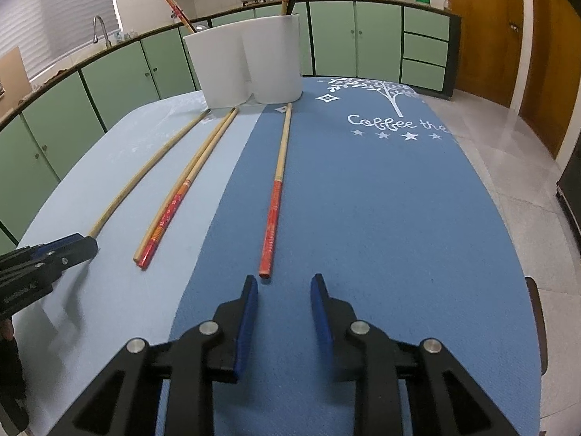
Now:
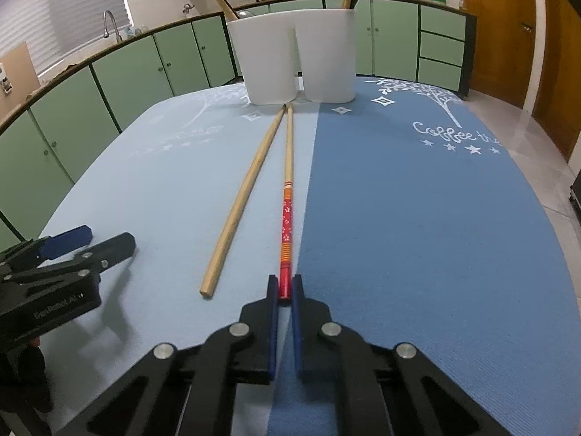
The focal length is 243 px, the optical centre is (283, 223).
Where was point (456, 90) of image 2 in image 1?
[439, 90]
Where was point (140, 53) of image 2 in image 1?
[128, 59]
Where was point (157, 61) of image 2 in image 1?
[144, 66]
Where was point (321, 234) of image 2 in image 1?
[228, 214]
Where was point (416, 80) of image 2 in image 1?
[399, 81]
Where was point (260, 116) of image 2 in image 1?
[212, 119]
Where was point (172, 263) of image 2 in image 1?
[120, 240]
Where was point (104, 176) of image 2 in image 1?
[83, 176]
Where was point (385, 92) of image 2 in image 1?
[333, 90]
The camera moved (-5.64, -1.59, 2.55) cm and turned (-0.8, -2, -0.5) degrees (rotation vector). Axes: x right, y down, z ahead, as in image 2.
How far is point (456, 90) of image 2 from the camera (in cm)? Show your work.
In image 1: (439, 90)
Lens distortion: too large to triangulate
Depth: about 136.5 cm
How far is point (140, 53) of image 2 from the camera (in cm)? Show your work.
In image 1: (128, 59)
Lens distortion: too large to triangulate
Depth: about 104.3 cm
